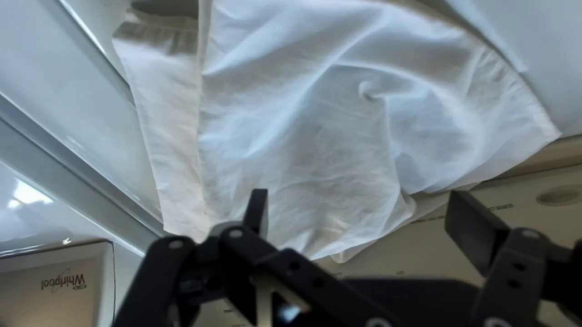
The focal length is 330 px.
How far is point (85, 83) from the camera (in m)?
0.247
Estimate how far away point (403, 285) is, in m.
0.093
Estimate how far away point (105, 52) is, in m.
0.231
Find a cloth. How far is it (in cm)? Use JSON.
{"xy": [300, 122], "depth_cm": 23.9}
